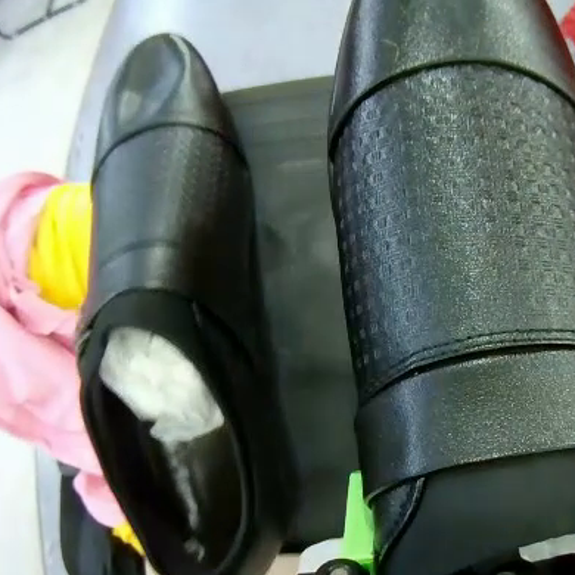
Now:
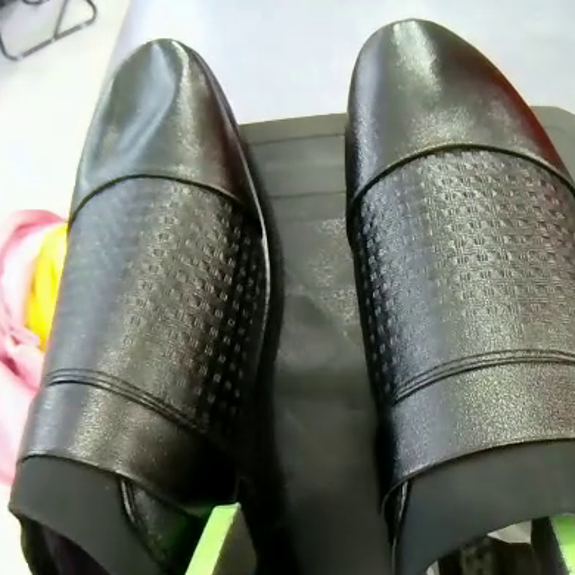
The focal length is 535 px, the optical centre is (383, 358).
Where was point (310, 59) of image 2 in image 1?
[296, 36]
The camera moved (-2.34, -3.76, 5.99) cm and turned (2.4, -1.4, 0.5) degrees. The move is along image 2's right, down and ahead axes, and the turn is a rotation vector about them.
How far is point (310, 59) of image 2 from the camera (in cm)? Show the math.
Match in image 1: (296, 36)
Lens distortion: too large to triangulate
Depth by eye ≈ 147.1 cm
